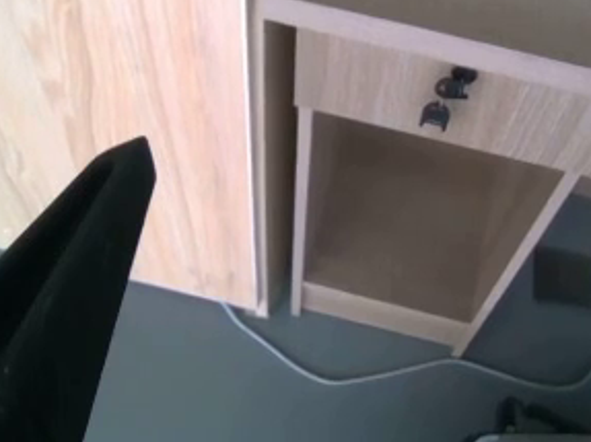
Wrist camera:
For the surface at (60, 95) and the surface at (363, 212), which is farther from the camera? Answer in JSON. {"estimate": "surface at (363, 212)"}
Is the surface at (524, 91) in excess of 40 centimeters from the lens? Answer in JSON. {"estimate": true}
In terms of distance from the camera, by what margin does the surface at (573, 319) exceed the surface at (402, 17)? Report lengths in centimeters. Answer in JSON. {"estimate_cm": 61.2}
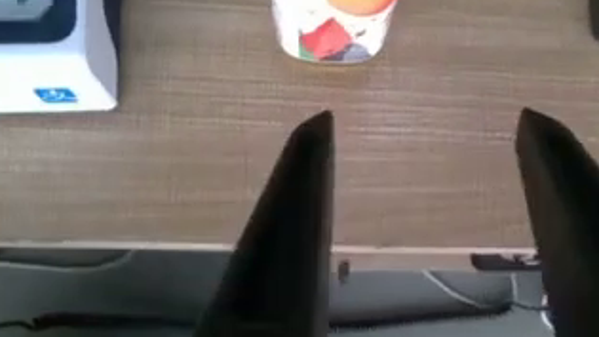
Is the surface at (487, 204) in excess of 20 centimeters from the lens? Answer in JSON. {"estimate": true}
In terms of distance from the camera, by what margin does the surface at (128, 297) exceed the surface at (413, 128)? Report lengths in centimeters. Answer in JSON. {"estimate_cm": 64.4}
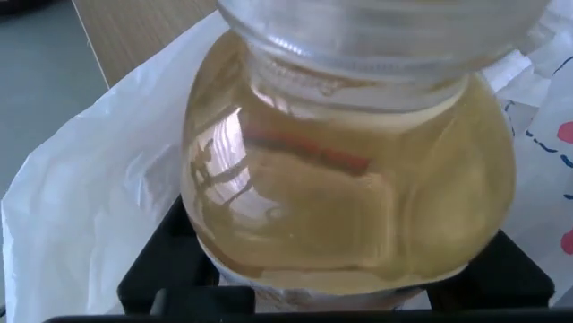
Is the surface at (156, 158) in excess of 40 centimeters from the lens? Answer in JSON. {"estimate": false}
